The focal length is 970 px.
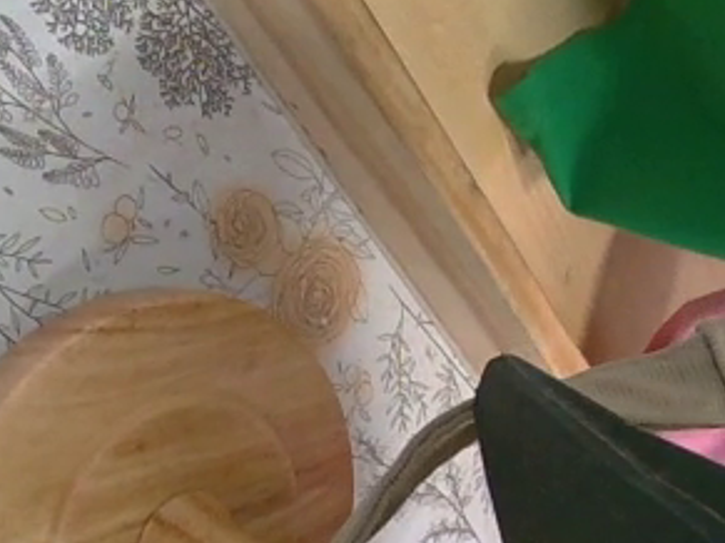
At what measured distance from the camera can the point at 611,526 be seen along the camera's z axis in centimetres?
10.2

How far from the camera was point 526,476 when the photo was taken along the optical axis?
129 millimetres

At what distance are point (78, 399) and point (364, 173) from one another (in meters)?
0.13

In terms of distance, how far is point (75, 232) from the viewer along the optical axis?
290 mm

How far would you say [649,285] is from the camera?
0.49 metres

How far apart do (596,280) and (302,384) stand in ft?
0.65

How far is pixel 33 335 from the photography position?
0.911 ft

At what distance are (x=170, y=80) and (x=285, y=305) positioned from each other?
92mm

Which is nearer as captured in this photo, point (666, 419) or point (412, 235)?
point (666, 419)

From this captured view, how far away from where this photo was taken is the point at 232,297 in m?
0.31

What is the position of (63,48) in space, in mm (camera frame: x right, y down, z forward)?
(-90, -67, 280)

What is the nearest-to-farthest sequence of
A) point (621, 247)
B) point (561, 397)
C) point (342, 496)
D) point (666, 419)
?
point (561, 397)
point (666, 419)
point (342, 496)
point (621, 247)

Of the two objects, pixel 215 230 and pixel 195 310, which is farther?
pixel 215 230

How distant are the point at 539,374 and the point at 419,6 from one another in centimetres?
26.8

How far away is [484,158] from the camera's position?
410 millimetres

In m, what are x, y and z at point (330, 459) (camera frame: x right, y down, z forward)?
(-0.012, 0.065, 0.340)

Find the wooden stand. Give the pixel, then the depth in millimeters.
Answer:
(108, 489), 275 millimeters

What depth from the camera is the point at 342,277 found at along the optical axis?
1.208 ft
